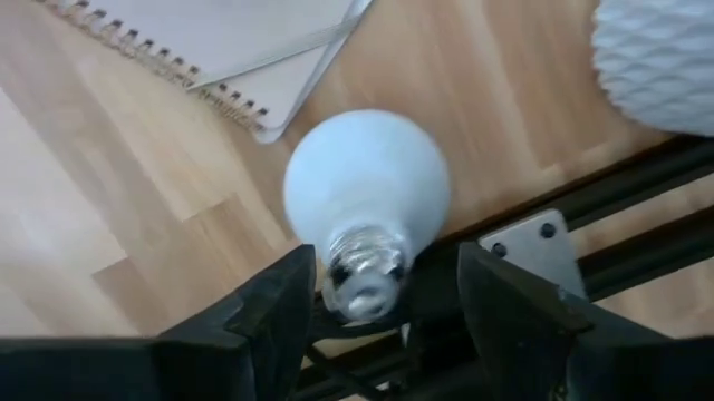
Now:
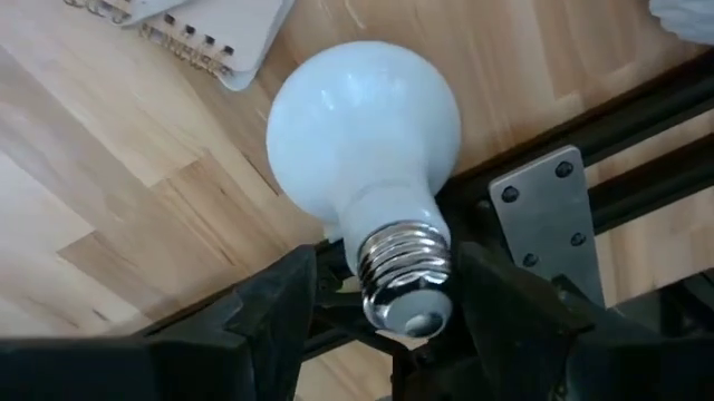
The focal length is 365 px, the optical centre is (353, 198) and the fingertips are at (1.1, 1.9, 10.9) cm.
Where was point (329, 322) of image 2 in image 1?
[326, 369]
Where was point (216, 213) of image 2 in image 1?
[234, 251]
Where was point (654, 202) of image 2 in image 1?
[642, 274]
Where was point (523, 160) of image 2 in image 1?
[510, 221]
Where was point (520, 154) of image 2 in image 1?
[508, 217]
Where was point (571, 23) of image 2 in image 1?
[547, 107]
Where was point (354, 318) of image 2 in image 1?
[352, 366]
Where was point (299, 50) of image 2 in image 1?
[319, 114]
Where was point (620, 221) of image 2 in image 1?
[613, 290]
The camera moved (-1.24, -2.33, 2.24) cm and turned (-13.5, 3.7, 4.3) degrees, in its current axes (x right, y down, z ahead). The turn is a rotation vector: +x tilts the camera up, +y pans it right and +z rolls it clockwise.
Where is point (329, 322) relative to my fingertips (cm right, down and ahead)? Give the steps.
In image 1: (326, 369)
Lens distortion: small
With the camera's turn undone = (326, 369) rotated by (13.5, -3.7, -4.3) degrees = (314, 276)
Parallax in y = 276 - 322 = -46 px
Pixels from centre = 276 - 198 = 78 px
Depth = (focal length * move down - pixels from centre * move ahead) / parallax = (365 * (-2.33) - 78 * 2.24) / (-46) = (-850.45 - 174.72) / (-46) = -1025.17 / (-46) = 22.3 cm
Right of the camera = (x - centre x) * depth / focal length = (329 - 353) * 22.3 / 365 = -1.5 cm
Down from the camera = (y - centre y) * depth / focal length = (322 - 198) * 22.3 / 365 = 7.6 cm
Offset = (right, down, depth) - fingertips = (-1.5, 7.6, 22.3) - (1.1, 1.9, 10.9) = (-2.6, 5.7, 11.4) cm
Between the fingers? no
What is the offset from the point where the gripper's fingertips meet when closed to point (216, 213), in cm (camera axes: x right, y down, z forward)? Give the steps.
In image 1: (234, 251)
Lens distortion: small
With the camera's turn undone = (234, 251) rotated by (13.5, -3.7, -4.3) degrees = (210, 175)
Parallax in y = 175 - 213 = -38 px
Pixels from centre = 175 - 198 = -23 px
Depth = (focal length * move down - pixels from centre * move ahead) / parallax = (365 * (-2.33) - (-23) * 2.24) / (-38) = (-850.45 - (-51.52)) / (-38) = -798.93 / (-38) = 21.0 cm
Right of the camera = (x - centre x) * depth / focal length = (216 - 353) * 21.0 / 365 = -7.9 cm
Down from the camera = (y - centre y) * depth / focal length = (213 - 198) * 21.0 / 365 = 0.9 cm
Offset = (right, down, depth) - fingertips = (-7.9, 0.9, 21.0) - (1.1, 1.9, 10.9) = (-9.0, -1.0, 10.1) cm
Between the fingers? no
